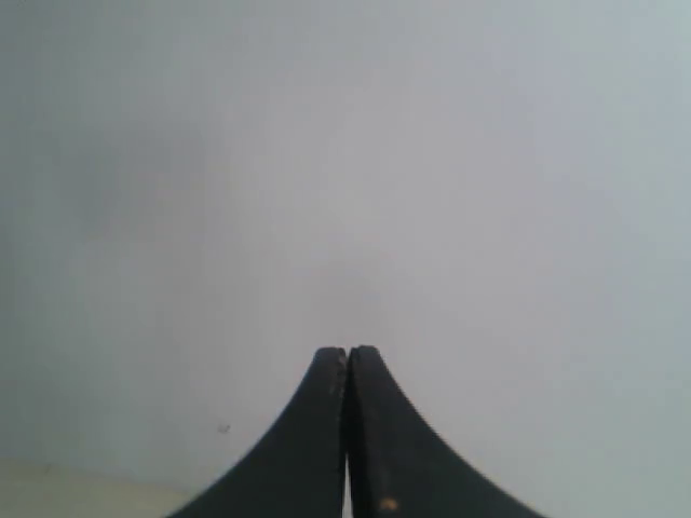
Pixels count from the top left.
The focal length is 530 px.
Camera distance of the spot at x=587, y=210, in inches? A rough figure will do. About 26 in.
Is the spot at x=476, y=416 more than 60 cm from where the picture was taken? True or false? True.
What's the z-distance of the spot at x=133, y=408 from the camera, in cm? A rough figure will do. About 88 cm.
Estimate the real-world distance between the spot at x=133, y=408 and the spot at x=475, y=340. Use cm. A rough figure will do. About 56 cm.
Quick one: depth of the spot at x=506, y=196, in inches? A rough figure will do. About 26 in.
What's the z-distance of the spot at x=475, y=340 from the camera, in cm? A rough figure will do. About 72 cm.
